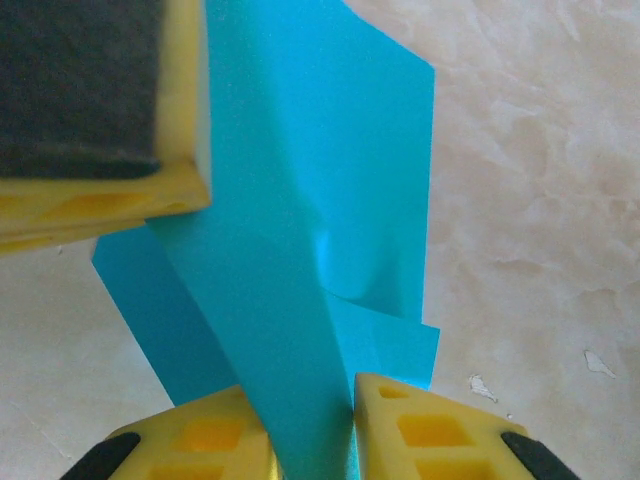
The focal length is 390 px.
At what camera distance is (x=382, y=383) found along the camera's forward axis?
3.27 inches

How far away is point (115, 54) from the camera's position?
0.096 ft

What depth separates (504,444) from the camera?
2.38 inches

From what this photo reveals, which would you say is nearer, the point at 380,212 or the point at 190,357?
the point at 190,357

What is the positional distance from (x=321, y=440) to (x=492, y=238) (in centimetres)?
10.6

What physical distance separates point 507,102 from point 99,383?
0.577 feet

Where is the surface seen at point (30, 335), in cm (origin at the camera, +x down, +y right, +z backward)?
(2.4, -7.7, -10.4)

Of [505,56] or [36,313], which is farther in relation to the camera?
[505,56]

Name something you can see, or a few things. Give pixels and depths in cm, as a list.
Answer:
- sheet (329, 180): 12.7 cm

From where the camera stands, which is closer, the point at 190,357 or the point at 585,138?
the point at 190,357

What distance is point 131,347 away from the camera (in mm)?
109

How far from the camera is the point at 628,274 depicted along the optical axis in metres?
0.161

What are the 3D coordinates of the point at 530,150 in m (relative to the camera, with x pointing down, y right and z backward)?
(-0.038, 0.086, -0.159)

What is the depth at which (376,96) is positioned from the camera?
0.452 feet

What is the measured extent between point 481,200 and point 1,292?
155 millimetres

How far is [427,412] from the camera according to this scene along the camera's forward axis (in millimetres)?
71

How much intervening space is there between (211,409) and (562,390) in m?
0.132

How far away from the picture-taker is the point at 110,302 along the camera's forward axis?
0.110 m
